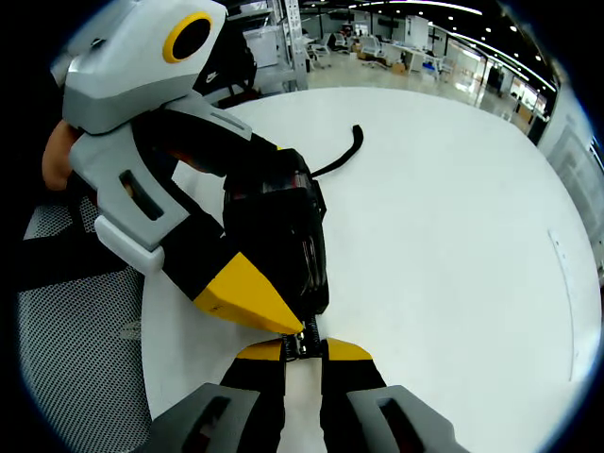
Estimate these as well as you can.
the blade at <304, 342> camera distance: 10.5 cm
the case at <274, 237> camera distance: 8.6 cm
measured depth of the spot at <260, 87>: 75.4 cm
farthest of the spot at <380, 176> and the spot at <148, 217>: the spot at <380, 176>
depth to the spot at <343, 284>: 14.6 cm
the spot at <277, 91> vs the spot at <464, 173> closest: the spot at <464, 173>
sensor-to-spot at <436, 157> distance: 20.6 cm
